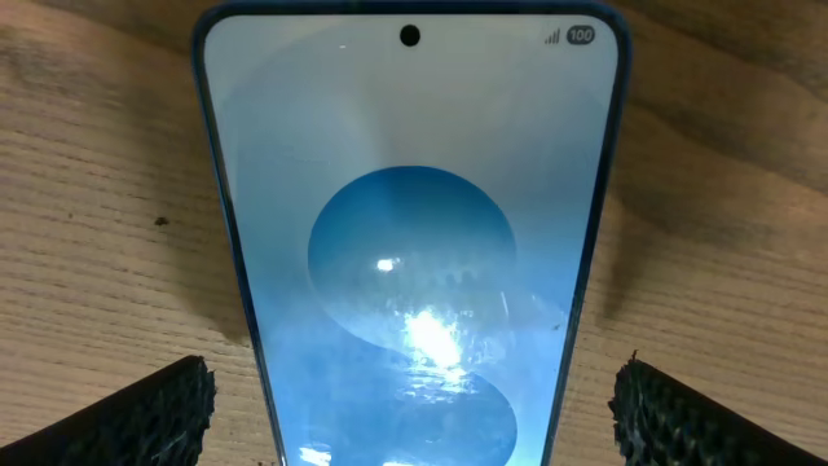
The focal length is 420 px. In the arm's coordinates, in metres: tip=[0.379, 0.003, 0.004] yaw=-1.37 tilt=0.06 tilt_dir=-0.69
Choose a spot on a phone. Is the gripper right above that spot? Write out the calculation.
Phone: at (408, 260)
Going straight down, the gripper lands at: (412, 362)
Error right in the image ~ 0.000 m
Error up in the image ~ 0.028 m
Image right, in the arm's axes = (cos(yaw), sin(yaw)) = (cos(-1.37), sin(-1.37)) = (0.199, -0.980)
Image up, in the arm's axes = (-sin(yaw), cos(yaw)) = (0.980, 0.199)
Move = error right * image right + error up * image up = 0.000 * (0.199, -0.980) + 0.028 * (0.980, 0.199) = (0.027, 0.006) m
Goal = tip + move = (0.379, 0.003) + (0.027, 0.006) = (0.406, 0.009) m
Distance to move = sqrt(0.027**2 + 0.006**2) = 0.028 m
Lined up (within 0.02 m)? 0.028 >= 0.02, so no
